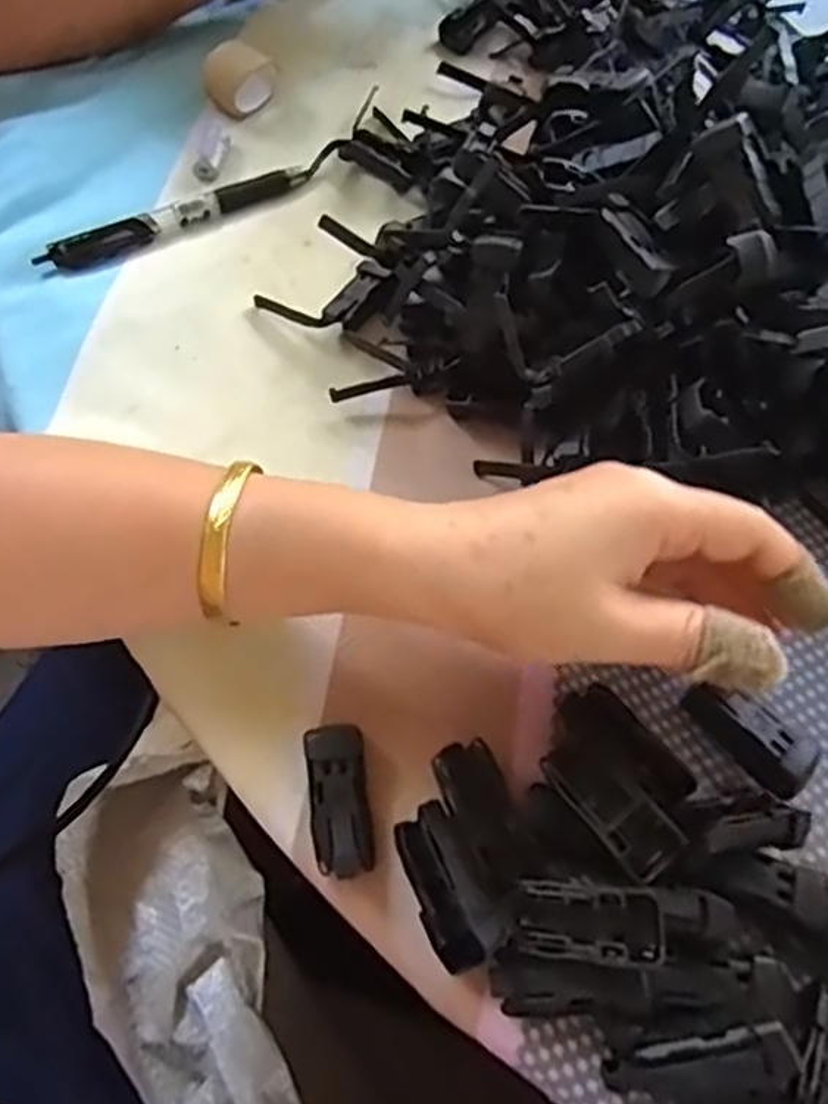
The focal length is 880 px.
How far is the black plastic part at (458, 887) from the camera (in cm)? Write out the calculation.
Edges: (418, 812), (490, 958)
Actual size parallel to the image plane ~ 5.2 cm
Size in pixels = sqrt((490 - 418)**2 + (958 - 812)**2) = 163 px
Distance = focal length * actual size / size in pixels = 880 * 5.2 / 163 = 28.1 cm
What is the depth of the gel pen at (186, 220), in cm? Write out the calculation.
Edges: (35, 265), (312, 174)
Actual size parallel to the image plane ~ 14.3 cm
Size in pixels = sqrt((312 - 35)**2 + (265 - 174)**2) = 292 px
Distance = focal length * actual size / size in pixels = 880 * 14.3 / 292 = 43.1 cm
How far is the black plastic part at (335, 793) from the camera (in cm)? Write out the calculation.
Edges: (332, 724), (346, 879)
Actual size parallel to the image plane ~ 5.2 cm
Size in pixels = sqrt((346 - 332)**2 + (879 - 724)**2) = 156 px
Distance = focal length * actual size / size in pixels = 880 * 5.2 / 156 = 29.3 cm
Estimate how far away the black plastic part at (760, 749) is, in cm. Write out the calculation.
Edges: (689, 687), (809, 780)
Actual size parallel to the image plane ~ 5.4 cm
Size in pixels = sqrt((809 - 689)**2 + (780 - 687)**2) = 152 px
Distance = focal length * actual size / size in pixels = 880 * 5.4 / 152 = 31.3 cm
